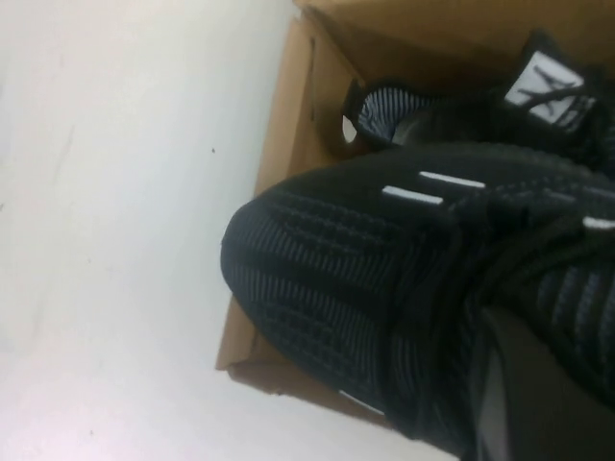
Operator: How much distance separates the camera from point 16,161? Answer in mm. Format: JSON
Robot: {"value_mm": 655}
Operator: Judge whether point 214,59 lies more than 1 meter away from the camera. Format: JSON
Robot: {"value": false}
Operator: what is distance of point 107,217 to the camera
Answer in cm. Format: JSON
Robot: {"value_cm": 56.4}
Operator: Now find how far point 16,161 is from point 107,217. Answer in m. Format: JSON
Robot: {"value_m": 0.172}
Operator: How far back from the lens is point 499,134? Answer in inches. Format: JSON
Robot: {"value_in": 11.9}
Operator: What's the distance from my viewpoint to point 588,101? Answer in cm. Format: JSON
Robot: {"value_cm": 27.6}
